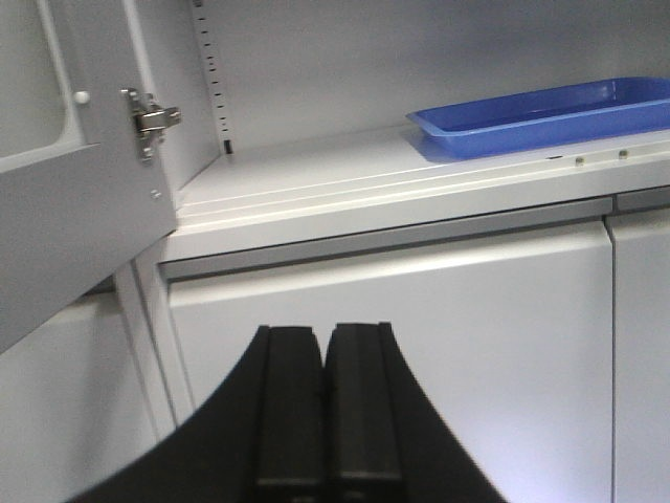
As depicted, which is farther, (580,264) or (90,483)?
(90,483)

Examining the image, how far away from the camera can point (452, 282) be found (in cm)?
48.9

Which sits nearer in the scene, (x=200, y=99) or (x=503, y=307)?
(x=503, y=307)

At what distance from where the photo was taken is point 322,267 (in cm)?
49.3

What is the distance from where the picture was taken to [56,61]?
36.9 centimetres

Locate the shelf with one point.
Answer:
[313,183]

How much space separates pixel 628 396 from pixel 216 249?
443 millimetres

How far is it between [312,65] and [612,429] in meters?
0.657

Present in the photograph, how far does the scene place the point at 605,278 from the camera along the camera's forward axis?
0.490 metres

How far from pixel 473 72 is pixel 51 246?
0.741 meters

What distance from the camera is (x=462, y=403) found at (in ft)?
1.748

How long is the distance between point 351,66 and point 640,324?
1.868 feet

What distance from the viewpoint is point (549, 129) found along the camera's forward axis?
1.727 ft

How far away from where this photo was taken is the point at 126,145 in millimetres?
421

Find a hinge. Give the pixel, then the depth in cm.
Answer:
(148, 117), 45.6 cm

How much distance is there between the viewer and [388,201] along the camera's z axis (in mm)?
472

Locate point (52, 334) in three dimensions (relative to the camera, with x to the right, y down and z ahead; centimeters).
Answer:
(-25.9, 10.2, 49.9)

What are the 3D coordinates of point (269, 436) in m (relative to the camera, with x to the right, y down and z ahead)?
(-0.008, 0.031, 0.078)

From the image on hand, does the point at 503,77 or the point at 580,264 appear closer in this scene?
the point at 580,264
